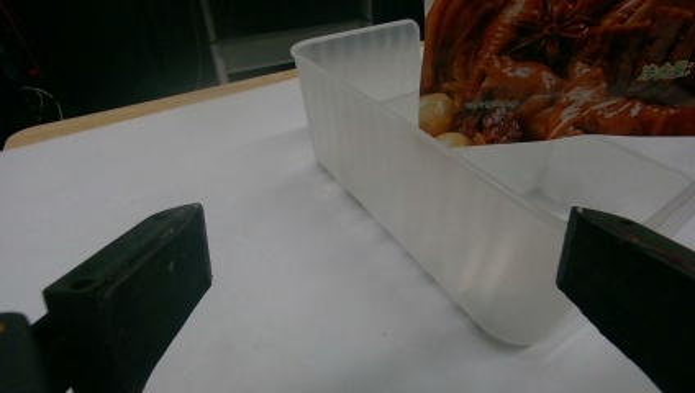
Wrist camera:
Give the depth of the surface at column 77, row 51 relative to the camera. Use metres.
1.447 m

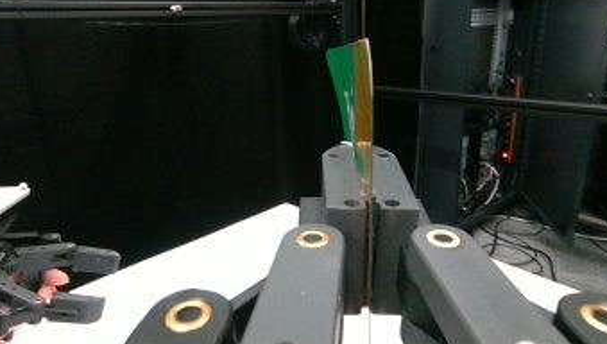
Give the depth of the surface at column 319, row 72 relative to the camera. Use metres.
1.584 m

